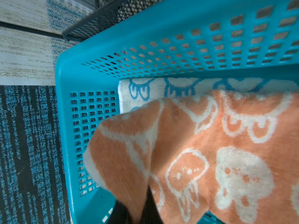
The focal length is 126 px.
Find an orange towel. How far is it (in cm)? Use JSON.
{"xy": [236, 154], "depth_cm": 11.6}
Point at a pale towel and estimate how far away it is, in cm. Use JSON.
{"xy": [177, 86], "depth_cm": 16.0}
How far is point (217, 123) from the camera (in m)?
0.113
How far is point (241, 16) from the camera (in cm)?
7.1
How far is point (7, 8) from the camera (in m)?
0.164
